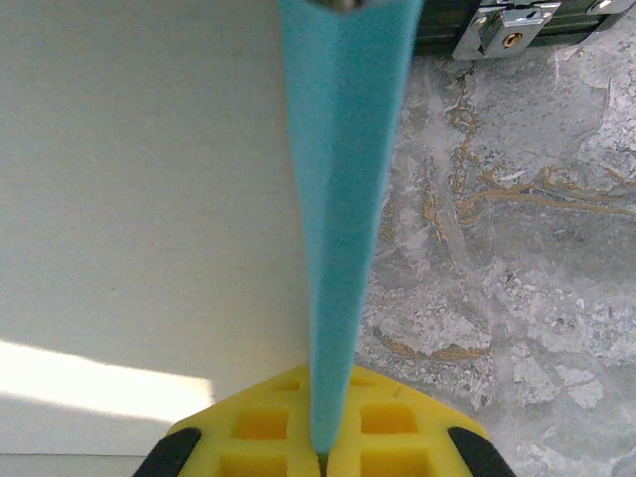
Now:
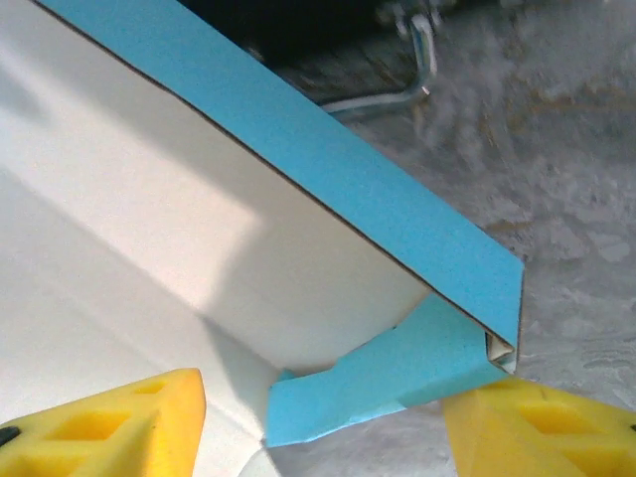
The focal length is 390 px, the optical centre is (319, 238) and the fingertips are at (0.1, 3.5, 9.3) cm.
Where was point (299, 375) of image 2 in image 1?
out of view
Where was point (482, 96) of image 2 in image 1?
[425, 170]
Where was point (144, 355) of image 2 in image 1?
out of view
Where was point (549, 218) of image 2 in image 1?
[510, 344]
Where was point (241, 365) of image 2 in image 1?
out of view
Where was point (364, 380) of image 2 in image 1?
out of view
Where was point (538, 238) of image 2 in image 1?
[498, 372]
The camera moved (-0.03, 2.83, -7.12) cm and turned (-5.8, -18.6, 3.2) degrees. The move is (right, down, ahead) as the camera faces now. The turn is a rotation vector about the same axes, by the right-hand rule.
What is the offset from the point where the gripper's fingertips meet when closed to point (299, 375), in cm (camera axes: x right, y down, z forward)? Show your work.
Same point in image 1: out of view, so can't triangulate
Depth ≈ 17.6 cm
Right of the camera = (x - centre x) * depth / focal length = (299 - 319) * 17.6 / 390 = -0.9 cm
Down from the camera = (y - centre y) * depth / focal length = (375 - 238) * 17.6 / 390 = 6.2 cm
From the fingertips = (right, down, depth) - fingertips = (-0.9, 6.2, 17.6) - (0.1, 3.5, 9.3) = (-1.0, 2.7, 8.3) cm
Between the fingers? no
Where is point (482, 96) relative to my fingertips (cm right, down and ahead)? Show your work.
Same point in image 1: (425, 170)
Lens distortion: small
Without the rotation = (425, 170) rotated by (5.8, 18.6, -3.2) degrees = (579, 102)
Disparity in x = 579 - 482 = 97 px
Pixels from centre = 579 - 319 = 260 px
Depth = (focal length * move right - pixels from centre * move ahead) / disparity = (390 * (-0.03) - 260 * (-7.12)) / 97 = (-11.7 - (-1851.2)) / 97 = 1839.5 / 97 = 19.0 cm
Right of the camera = (x - centre x) * depth / focal length = (482 - 319) * 19.0 / 390 = 7.9 cm
Down from the camera = (y - centre y) * depth / focal length = (96 - 238) * 19.0 / 390 = -6.9 cm
From the fingertips = (right, down, depth) - fingertips = (7.9, -6.9, 19.0) - (0.1, 3.5, 9.3) = (7.8, -10.4, 9.7) cm
Between the fingers? no
